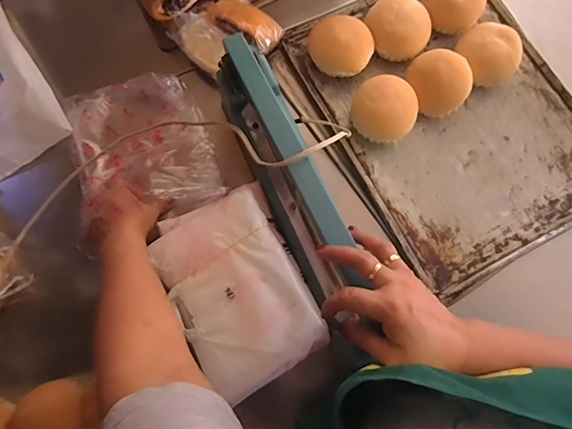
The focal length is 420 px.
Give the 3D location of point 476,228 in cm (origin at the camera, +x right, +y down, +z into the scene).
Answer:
(26.3, 2.0, 56.2)

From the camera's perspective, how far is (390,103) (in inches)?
21.60

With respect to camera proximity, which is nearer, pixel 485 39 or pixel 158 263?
pixel 158 263

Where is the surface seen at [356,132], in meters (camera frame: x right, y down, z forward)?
(0.102, -0.118, 0.593)

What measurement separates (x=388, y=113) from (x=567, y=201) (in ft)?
0.917

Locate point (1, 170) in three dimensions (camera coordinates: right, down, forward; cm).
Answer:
(-41.1, -6.3, 62.1)

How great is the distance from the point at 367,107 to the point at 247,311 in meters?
0.316

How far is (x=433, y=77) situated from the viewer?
22.02 inches

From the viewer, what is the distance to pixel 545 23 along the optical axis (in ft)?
2.108

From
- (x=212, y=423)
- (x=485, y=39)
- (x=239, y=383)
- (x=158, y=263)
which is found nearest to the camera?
(x=212, y=423)

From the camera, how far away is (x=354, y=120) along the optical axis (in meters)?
0.589

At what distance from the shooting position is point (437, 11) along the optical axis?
0.596 metres

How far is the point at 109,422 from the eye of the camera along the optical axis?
11.36 inches

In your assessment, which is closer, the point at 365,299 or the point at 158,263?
the point at 365,299

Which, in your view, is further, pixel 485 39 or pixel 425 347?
pixel 485 39

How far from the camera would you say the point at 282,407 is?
733 mm

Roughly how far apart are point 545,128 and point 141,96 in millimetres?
576

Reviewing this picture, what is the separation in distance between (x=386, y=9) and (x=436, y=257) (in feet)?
1.168

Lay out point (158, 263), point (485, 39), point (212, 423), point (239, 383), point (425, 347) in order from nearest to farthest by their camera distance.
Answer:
1. point (212, 423)
2. point (425, 347)
3. point (239, 383)
4. point (158, 263)
5. point (485, 39)

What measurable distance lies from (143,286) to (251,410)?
15.26 inches

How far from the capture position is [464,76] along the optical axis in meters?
0.569

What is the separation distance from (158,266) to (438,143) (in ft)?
1.375

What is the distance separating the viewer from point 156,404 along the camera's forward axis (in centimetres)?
28.1
